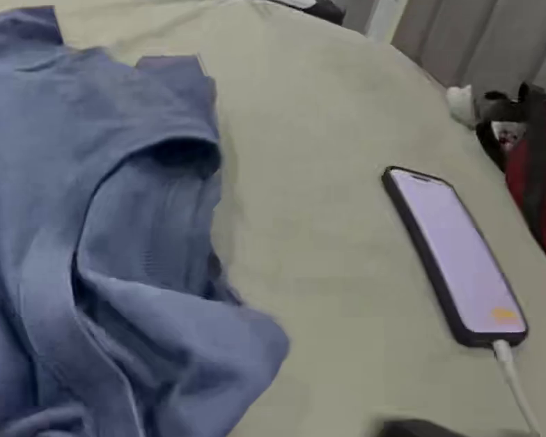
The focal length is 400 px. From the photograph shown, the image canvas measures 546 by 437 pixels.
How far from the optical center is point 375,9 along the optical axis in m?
2.698

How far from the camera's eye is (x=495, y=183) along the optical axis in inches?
17.62

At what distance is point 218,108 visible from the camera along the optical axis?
310 mm

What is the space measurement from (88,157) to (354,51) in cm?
64.8

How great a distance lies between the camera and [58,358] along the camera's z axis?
0.336ft

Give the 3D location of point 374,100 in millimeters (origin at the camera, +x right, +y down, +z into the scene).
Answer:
(133, -147, 489)

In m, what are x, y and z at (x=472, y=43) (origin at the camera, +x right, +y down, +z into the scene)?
(0.404, -0.326, 0.678)

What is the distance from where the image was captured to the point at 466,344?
217 millimetres

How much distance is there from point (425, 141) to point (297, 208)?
10.75 inches

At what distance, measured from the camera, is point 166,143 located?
178 millimetres

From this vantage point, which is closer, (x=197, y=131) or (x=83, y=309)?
(x=83, y=309)

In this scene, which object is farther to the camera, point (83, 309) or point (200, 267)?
point (200, 267)

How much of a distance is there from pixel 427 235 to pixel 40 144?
0.811ft

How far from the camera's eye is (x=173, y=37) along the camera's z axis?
414 mm

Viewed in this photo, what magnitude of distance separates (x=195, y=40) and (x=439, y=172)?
0.304 m

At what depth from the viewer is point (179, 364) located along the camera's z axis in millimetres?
108

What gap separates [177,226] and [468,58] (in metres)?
0.749

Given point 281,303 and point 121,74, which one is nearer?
point 281,303

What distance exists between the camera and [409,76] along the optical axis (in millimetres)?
704

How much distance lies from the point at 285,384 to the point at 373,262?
10.7cm

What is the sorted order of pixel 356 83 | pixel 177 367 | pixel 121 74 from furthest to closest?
pixel 356 83, pixel 121 74, pixel 177 367

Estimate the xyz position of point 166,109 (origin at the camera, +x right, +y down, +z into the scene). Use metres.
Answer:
(-0.054, -0.058, 0.199)

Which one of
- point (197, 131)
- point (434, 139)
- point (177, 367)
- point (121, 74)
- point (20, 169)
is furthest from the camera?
point (434, 139)
